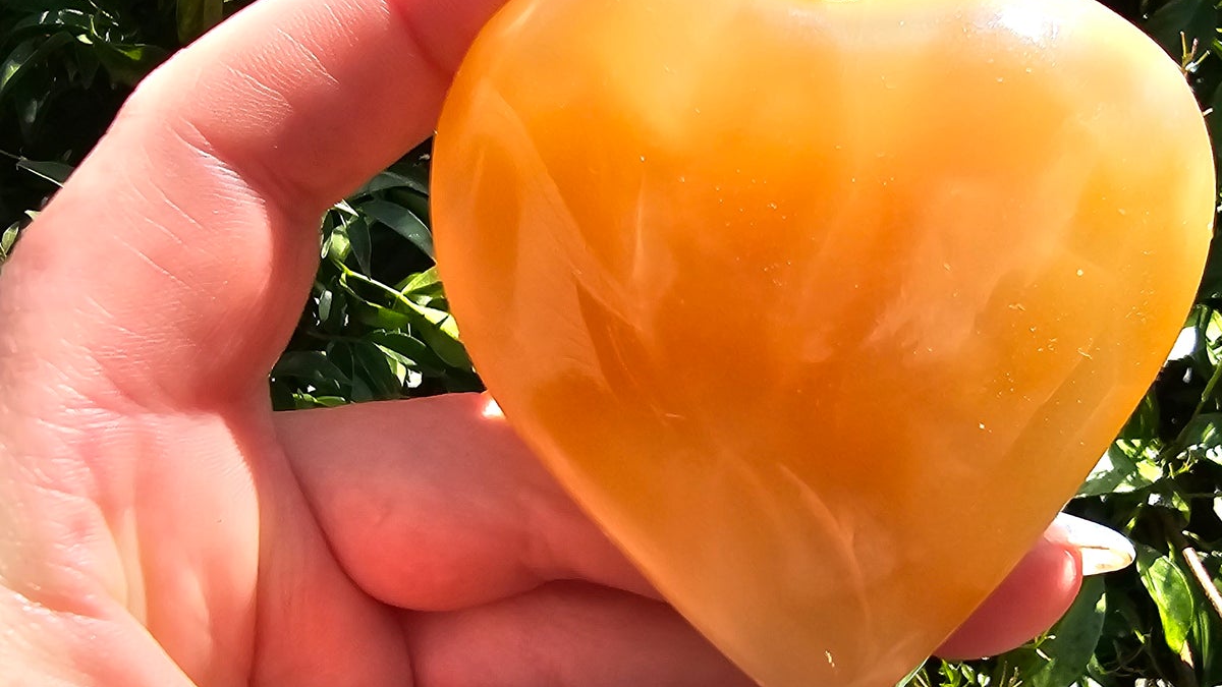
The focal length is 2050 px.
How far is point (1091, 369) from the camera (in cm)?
22.5
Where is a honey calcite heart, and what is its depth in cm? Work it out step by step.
Position in the image: (815, 281)
Edge pixels: (432, 186), (1156, 369)
Apparent span = √((1156 − 432)² + (369 − 186)²) = 747 px
True span ≈ 8.0 cm
Depth = focal length × true span ÷ apparent span = 2050 × 8.0 ÷ 747 = 22.0 cm
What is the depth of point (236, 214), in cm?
23.7
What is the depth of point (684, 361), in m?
0.221
